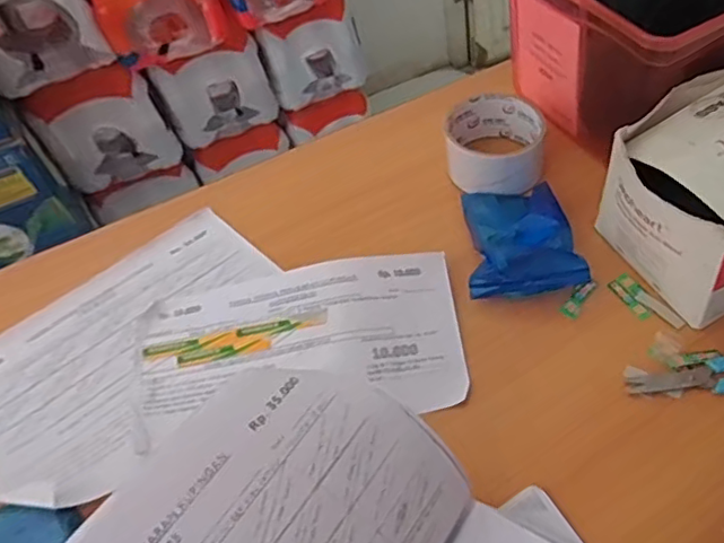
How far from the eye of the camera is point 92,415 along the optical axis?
0.452 m

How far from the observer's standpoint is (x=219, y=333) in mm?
468

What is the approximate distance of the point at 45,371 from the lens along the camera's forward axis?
484 millimetres

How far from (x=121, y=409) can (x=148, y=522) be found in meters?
0.192

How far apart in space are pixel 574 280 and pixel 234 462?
0.250 m

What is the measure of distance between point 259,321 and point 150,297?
0.092 m

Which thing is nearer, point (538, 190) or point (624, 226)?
point (624, 226)

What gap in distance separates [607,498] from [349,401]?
0.573 ft

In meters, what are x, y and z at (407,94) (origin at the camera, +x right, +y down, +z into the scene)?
(0.145, -0.521, 1.920)

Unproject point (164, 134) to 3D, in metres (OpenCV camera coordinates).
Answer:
(-0.369, -0.268, 1.397)

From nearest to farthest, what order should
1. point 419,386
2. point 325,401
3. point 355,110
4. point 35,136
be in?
point 325,401 → point 419,386 → point 35,136 → point 355,110

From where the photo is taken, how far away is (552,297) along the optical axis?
443mm

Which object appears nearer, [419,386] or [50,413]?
[419,386]

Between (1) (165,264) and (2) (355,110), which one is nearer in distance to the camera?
(1) (165,264)

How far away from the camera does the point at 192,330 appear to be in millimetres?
475

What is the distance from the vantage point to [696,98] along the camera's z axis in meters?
0.426

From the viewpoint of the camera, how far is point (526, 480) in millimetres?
382

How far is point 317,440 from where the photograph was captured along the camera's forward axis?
298mm

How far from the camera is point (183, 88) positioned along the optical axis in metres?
1.354

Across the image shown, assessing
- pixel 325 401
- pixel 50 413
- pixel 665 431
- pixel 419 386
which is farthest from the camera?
pixel 50 413

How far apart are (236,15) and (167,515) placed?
1178 millimetres

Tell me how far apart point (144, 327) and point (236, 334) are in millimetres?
67

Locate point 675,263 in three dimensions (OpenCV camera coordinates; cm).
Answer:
(20.2, -0.5, 38.2)
